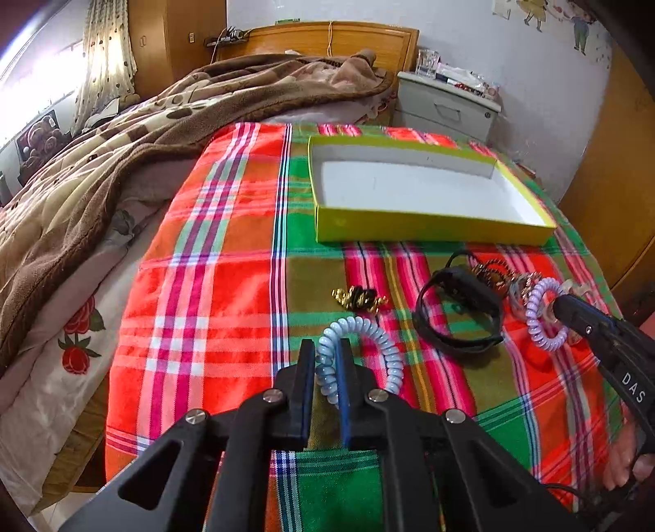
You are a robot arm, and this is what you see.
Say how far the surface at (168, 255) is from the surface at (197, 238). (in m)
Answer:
It comes to 0.03 m.
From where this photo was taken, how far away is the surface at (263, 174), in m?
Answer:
I'd say 0.26 m.
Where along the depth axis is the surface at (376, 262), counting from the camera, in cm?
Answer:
18 cm.
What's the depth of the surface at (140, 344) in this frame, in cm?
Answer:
Somewhere near 13 cm.
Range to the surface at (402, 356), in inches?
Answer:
6 in.
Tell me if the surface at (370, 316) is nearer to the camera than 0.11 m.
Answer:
no
